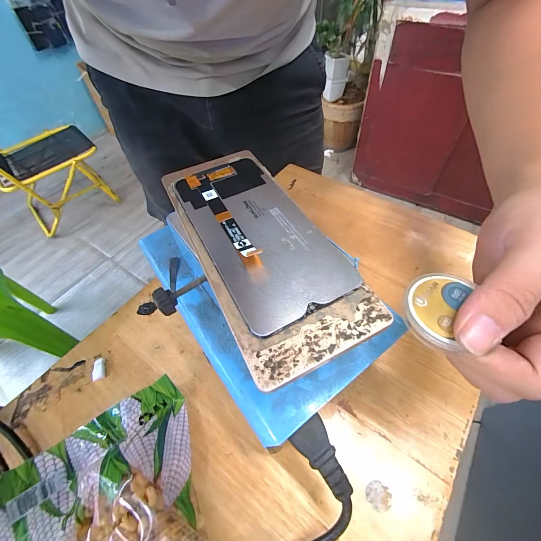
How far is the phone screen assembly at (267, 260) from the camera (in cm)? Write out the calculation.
Endpoints: (227, 156), (328, 360)
Real size ≈ 15.1 cm
Size in pixels = √((328 - 227)² + (360 - 156)²) = 228 px
Focal length ≈ 280 px
Distance from the camera = focal length · real size / size in pixels = 280 · 15.1 / 228 = 18.5 cm
